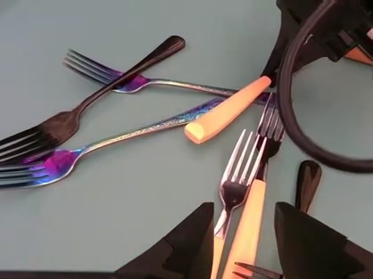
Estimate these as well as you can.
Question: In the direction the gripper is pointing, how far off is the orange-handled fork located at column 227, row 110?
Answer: I'd say 14.5 centimeters.

